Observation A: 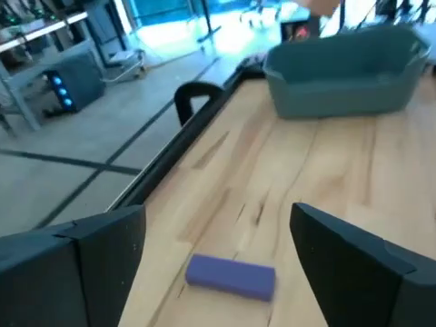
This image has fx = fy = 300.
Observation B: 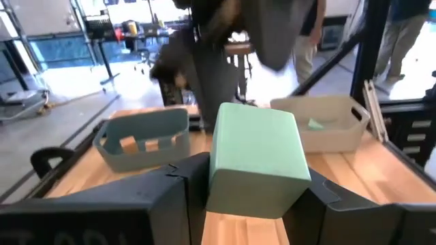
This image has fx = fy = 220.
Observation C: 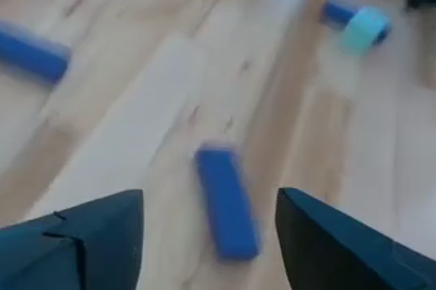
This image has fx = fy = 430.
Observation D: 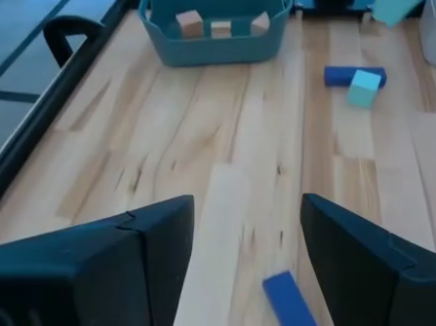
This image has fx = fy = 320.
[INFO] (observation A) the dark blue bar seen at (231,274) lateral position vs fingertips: right: 1.0in
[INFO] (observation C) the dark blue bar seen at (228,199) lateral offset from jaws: right: 1.0in
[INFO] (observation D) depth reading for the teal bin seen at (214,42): 16.8in
